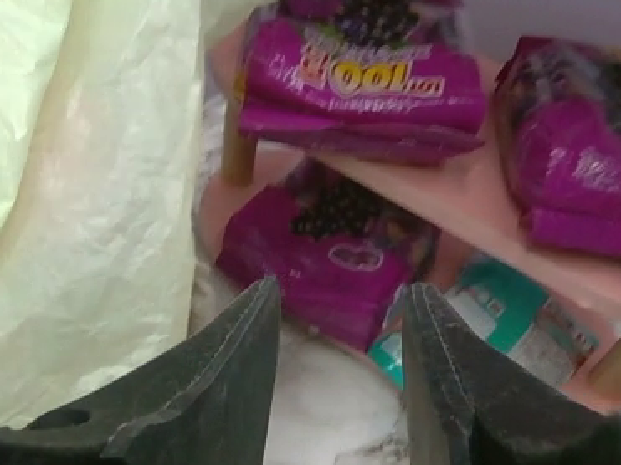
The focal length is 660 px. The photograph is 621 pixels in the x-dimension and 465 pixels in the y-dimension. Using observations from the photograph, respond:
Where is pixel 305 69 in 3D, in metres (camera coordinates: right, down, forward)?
(-0.002, -0.084, 0.338)

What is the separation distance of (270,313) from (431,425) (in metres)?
0.051

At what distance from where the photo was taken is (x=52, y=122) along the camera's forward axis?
6.91 inches

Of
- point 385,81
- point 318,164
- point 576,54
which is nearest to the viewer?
point 385,81

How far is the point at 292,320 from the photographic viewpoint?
0.541 m

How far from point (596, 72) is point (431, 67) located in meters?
0.110

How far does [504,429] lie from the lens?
6.5cm

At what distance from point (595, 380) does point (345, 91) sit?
1.058ft

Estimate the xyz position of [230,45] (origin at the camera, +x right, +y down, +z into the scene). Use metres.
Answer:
(-0.046, -0.109, 0.385)

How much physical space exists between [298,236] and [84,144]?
1.034 feet

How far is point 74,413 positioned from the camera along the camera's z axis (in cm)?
8.0

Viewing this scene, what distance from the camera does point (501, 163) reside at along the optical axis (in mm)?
402

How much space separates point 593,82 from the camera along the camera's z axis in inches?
14.54

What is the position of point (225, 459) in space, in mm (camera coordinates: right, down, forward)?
(-12, 33, 97)

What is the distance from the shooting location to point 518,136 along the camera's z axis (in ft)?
1.199

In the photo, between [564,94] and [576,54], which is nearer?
[564,94]

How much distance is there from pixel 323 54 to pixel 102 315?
0.222 metres

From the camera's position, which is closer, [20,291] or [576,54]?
[20,291]

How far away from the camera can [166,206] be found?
0.183 m

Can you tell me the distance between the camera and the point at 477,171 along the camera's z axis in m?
0.397

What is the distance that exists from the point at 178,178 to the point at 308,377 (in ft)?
1.140

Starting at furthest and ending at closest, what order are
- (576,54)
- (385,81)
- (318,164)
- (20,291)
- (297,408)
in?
(318,164) > (297,408) > (576,54) > (385,81) > (20,291)

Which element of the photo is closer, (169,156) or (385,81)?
(169,156)
